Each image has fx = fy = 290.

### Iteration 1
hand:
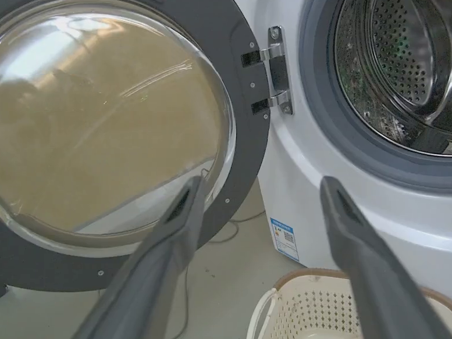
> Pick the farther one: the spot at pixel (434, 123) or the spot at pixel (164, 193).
spot at pixel (434, 123)
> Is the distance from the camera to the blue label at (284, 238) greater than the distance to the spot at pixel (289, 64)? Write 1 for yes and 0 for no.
1
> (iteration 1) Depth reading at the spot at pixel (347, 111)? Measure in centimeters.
46.3
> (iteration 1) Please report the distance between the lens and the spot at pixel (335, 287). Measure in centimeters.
48.9

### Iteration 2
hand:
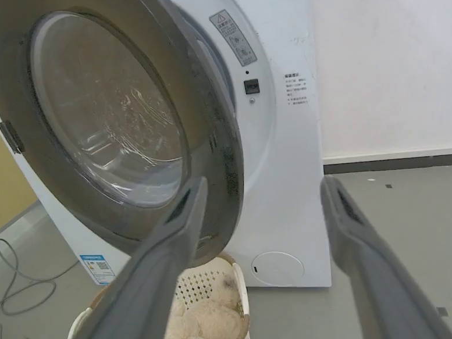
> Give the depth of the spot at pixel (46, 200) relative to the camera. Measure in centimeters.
66.4

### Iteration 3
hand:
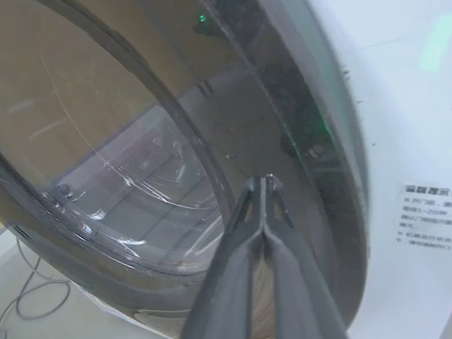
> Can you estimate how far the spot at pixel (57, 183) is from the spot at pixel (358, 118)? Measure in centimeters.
37.2
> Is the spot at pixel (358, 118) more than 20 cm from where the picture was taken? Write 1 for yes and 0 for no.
0
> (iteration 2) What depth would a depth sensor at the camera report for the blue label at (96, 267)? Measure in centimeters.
75.5
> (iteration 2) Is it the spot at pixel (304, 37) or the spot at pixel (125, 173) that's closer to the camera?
spot at pixel (304, 37)
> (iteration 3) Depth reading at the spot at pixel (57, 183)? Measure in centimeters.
37.7
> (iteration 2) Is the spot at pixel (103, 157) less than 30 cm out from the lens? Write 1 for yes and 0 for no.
0
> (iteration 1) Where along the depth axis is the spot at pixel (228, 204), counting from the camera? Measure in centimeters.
48.5
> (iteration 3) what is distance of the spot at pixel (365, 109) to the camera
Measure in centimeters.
12.4
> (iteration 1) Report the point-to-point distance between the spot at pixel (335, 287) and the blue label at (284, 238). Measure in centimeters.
19.2
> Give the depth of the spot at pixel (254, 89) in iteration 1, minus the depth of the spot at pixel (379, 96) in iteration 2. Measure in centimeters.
-42.1
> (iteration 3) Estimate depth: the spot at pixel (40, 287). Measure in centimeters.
85.3
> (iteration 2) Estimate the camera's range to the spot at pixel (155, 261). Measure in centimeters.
7.6
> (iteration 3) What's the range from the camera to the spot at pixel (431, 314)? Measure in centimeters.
18.7
